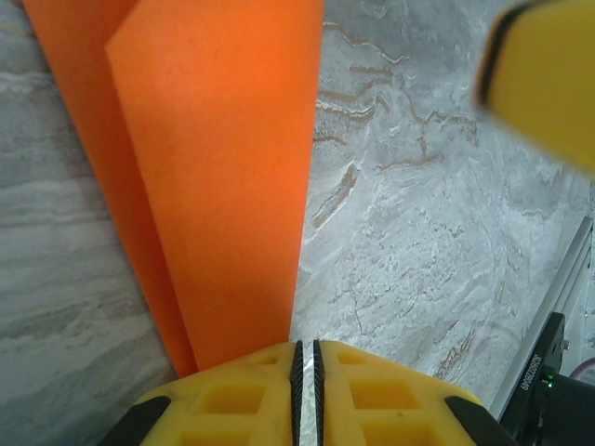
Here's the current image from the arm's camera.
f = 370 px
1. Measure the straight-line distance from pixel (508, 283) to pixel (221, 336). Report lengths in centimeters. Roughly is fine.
22 cm
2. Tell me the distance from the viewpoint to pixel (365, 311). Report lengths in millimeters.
123 mm
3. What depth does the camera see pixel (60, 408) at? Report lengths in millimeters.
61 mm
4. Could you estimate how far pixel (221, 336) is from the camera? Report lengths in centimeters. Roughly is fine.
8 cm
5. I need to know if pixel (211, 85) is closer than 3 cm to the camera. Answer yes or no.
no
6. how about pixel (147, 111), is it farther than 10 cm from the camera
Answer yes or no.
no
